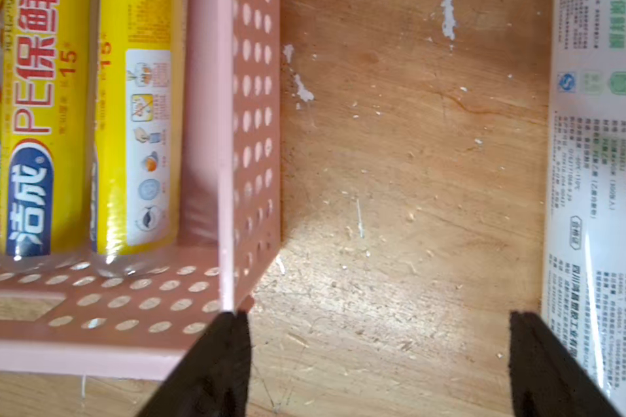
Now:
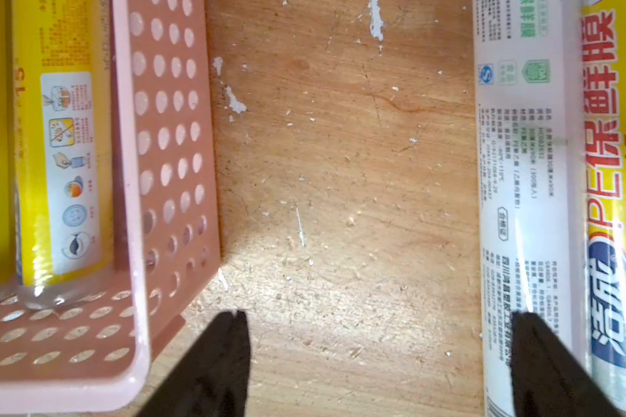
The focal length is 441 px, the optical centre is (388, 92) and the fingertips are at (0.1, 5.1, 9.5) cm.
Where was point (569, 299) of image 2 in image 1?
out of view
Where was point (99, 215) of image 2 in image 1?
[170, 191]
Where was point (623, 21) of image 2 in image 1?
out of view
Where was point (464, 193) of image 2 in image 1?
[526, 198]
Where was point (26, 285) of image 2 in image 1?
[99, 253]
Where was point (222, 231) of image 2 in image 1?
[283, 216]
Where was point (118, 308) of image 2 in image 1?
[186, 283]
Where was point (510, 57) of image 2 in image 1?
[595, 67]
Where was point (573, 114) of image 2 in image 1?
out of view
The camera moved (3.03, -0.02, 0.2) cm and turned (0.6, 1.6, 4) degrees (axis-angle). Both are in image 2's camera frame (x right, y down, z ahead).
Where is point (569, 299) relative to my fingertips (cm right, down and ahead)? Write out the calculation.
In image 1: out of view, so can't triangulate
Depth: about 18.7 cm
Right of the camera: about 7.7 cm
Down from the camera: about 8.2 cm
From the fingertips = (right, down, depth) - fingertips = (7.7, 8.2, 18.7) - (0.1, 5.1, 9.5) = (7.6, 3.1, 9.2) cm
Between the fingers? no
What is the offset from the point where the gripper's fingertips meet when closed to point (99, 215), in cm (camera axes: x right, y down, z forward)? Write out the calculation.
In image 1: (170, 191)
Lens distortion: small
Corrected for the turn = (170, 191) rotated by (-0.6, -1.6, -4) degrees = (162, 213)
Parallax in x = 162 - 99 = 63 px
Pixels from centre = 162 - 388 = -226 px
Depth = (focal length * move right - pixels from centre * move ahead) / parallax = (441 * 3.03 - (-226) * 0.2) / 63 = (1336.23 - (-45.2)) / 63 = 1381.43 / 63 = 21.9 cm
Right of the camera: about -14.4 cm
Down from the camera: about 5.7 cm
From the fingertips = (right, down, depth) - fingertips = (-14.4, 5.7, 21.9) - (0.1, 5.1, 9.5) = (-14.5, 0.6, 12.4) cm
Between the fingers? no
